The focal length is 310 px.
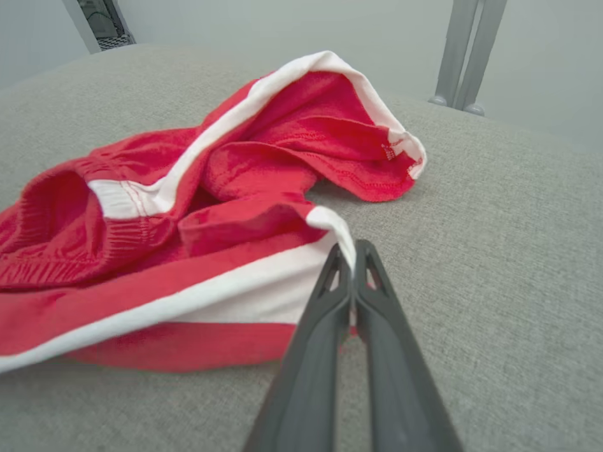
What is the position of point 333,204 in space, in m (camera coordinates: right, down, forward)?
(0.021, -0.014, 0.201)

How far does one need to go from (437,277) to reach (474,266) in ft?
0.077

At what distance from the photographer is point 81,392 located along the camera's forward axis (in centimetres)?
15.0

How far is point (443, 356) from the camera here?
0.134m

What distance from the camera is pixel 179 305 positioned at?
4.73 inches

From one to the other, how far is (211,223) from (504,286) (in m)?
0.150

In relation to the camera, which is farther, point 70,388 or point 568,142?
point 568,142

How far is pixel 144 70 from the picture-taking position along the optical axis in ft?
1.285

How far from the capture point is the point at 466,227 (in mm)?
181

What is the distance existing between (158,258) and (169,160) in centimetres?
5.7

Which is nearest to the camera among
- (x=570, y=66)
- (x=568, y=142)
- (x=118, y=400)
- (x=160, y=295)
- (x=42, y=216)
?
(x=160, y=295)

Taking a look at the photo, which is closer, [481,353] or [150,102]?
[481,353]

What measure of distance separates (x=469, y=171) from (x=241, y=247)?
0.572 feet

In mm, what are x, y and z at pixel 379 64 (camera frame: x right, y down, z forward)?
(153, -319, 604)

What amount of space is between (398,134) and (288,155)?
71mm

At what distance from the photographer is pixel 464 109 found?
1.833ft

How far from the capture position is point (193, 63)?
0.396 metres

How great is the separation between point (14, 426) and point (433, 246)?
0.219 metres

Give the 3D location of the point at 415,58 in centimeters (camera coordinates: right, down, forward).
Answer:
(20.9, -31.0, 55.4)

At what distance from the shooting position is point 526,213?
0.186 meters

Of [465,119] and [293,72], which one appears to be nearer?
[293,72]

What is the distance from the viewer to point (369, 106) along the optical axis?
0.205 meters

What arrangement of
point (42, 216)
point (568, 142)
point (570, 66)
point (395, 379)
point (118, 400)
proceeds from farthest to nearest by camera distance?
point (570, 66), point (568, 142), point (42, 216), point (118, 400), point (395, 379)
